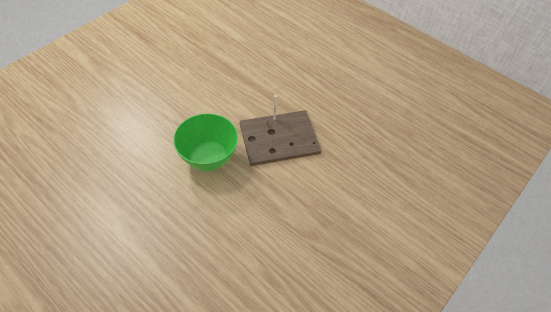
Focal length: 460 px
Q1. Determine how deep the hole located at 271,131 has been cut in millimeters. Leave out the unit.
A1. 9

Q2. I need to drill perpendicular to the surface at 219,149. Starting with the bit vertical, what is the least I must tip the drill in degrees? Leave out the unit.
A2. 1

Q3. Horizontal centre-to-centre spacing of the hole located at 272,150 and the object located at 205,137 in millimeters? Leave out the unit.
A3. 128

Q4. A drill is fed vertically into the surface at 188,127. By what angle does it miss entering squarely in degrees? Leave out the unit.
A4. 72

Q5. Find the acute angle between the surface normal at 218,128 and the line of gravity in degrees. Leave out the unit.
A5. 67

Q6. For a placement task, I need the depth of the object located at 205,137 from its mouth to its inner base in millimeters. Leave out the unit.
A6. 57

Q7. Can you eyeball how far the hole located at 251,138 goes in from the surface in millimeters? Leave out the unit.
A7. 8

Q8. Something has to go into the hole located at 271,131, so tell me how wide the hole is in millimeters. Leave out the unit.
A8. 16

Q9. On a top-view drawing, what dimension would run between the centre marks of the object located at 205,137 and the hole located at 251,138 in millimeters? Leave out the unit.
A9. 95

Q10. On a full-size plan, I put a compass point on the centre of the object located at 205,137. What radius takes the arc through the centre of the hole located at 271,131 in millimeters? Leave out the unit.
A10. 139

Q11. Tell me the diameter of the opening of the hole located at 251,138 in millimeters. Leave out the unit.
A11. 16

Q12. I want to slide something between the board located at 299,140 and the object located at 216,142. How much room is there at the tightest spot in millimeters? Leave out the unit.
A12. 33

